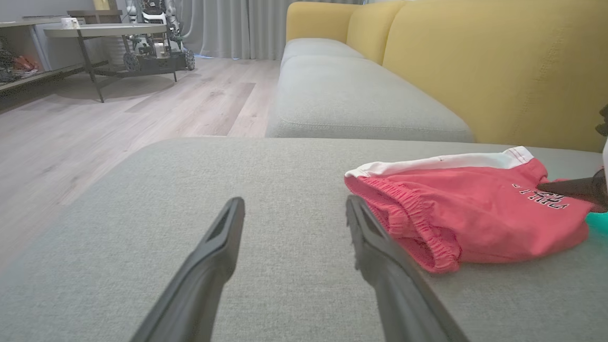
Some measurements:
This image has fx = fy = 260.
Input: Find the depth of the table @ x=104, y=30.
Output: 1.592 meters.
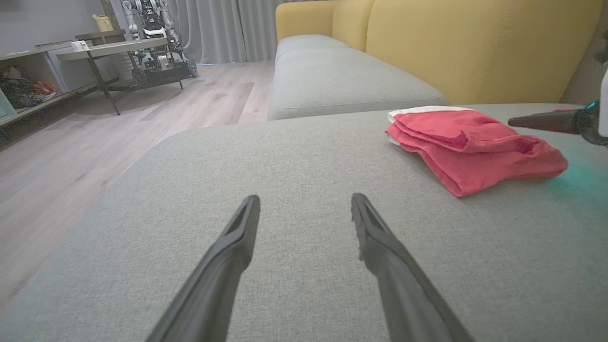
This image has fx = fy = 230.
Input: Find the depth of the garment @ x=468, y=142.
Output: 0.250 meters.
